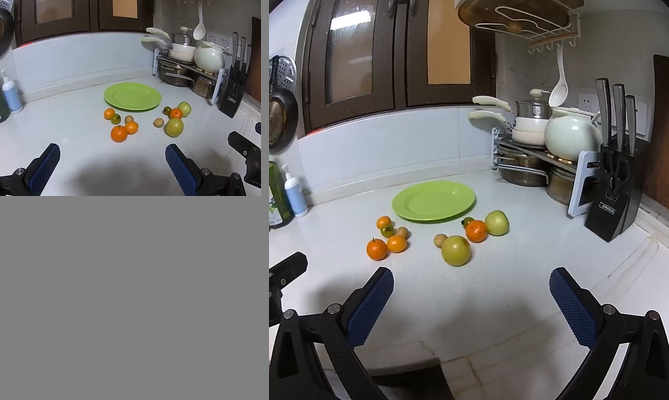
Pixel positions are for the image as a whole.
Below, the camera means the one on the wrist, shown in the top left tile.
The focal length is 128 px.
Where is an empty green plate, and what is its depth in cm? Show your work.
Pixel: (132, 96)
Edges: (103, 94), (161, 98)
Size in pixels = sqrt((161 - 103)^2 + (98 - 94)^2) = 58 px
Physical size ≈ 21.8 cm
Depth = focal length * physical size / size in pixels = 128 * 21.8 / 58 = 48.1 cm
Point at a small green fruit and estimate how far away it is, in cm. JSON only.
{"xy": [115, 119], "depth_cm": 35.1}
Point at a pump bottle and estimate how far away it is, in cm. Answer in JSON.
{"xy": [11, 94], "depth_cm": 36.6}
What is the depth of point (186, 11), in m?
0.47
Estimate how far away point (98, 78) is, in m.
0.59
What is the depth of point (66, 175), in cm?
22.5
